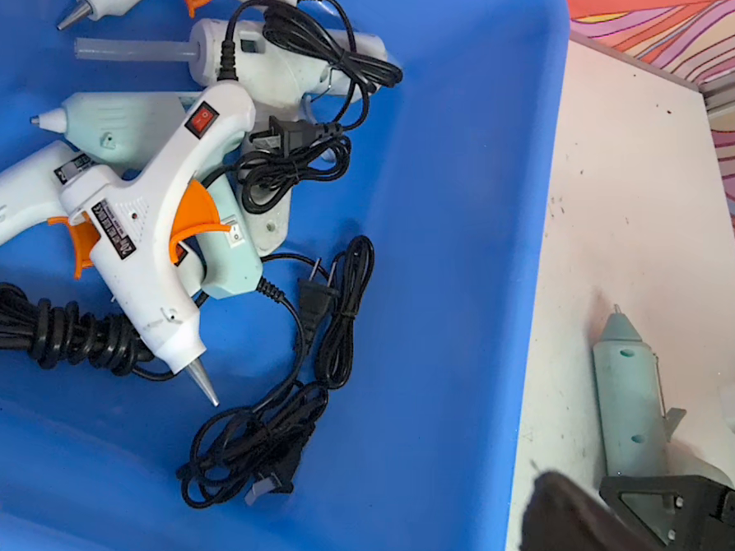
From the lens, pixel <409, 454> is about 30.8 centimeters away.
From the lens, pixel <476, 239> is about 33.8 centimeters away.
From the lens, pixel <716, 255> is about 70.9 centimeters away.
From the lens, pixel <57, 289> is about 27.5 centimeters away.
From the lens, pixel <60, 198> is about 25.3 centimeters away.
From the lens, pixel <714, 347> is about 66.6 centimeters away.
